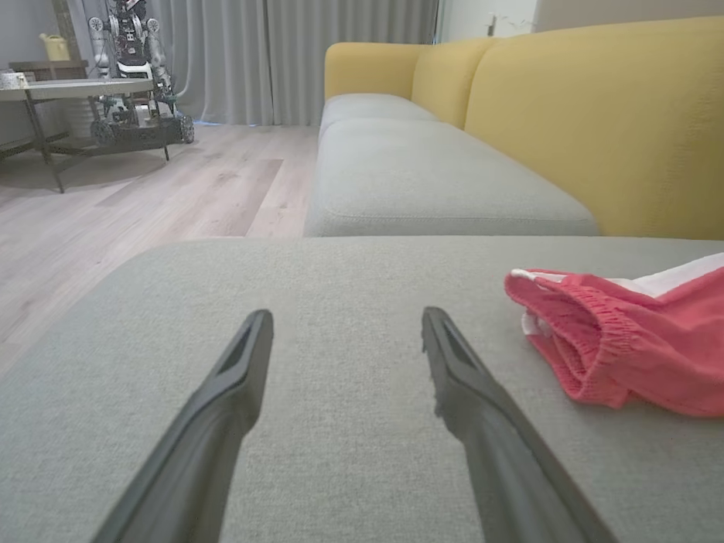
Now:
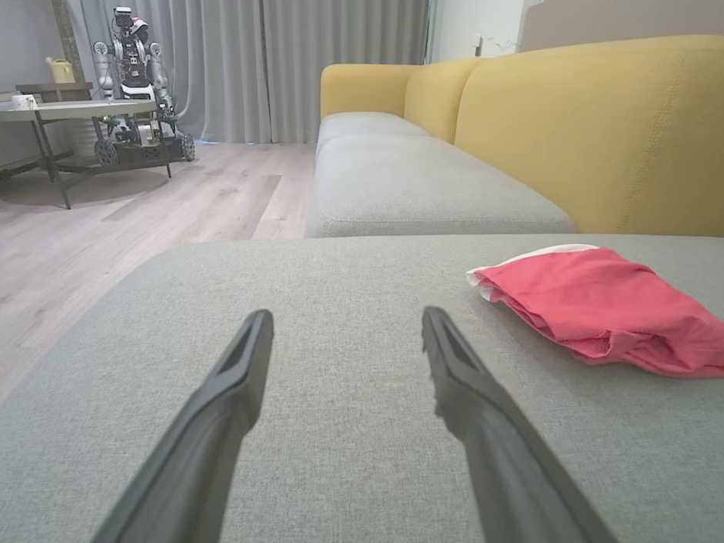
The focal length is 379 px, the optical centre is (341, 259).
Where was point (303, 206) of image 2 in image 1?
[304, 192]
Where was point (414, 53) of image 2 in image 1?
[423, 32]
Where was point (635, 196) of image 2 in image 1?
[666, 195]
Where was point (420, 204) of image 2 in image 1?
[429, 199]
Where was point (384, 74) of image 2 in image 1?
[391, 54]
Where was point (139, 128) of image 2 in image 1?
[136, 108]
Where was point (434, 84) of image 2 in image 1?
[444, 65]
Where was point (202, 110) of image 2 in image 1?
[202, 90]
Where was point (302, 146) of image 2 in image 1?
[305, 129]
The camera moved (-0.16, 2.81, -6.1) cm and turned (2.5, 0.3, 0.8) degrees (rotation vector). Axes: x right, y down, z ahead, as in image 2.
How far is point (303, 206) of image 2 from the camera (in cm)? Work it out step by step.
Match in image 1: (304, 192)
Lens distortion: small
With the camera's turn undone = (304, 192) rotated by (-2.5, -0.3, -0.8) degrees = (301, 209)
Parallax in y = 209 - 206 = 3 px, too small to triangulate
Depth ≈ 191.9 cm
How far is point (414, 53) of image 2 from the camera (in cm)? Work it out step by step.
Match in image 1: (423, 32)
Lens distortion: small
With the camera's turn undone = (423, 32) rotated by (-2.5, -0.3, -0.8) degrees = (416, 53)
Parallax in x = 416 - 414 = 2 px, too small to triangulate
Depth ≈ 351.6 cm
